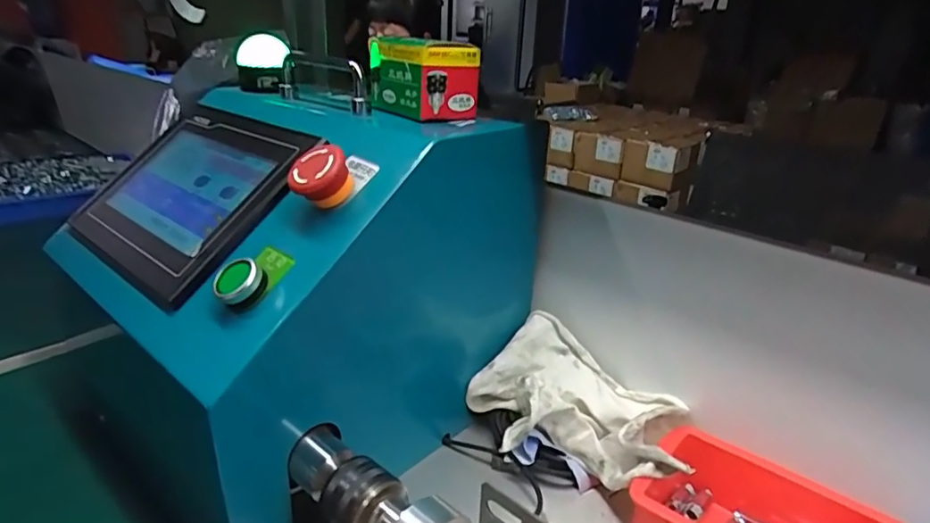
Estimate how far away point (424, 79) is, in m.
0.40
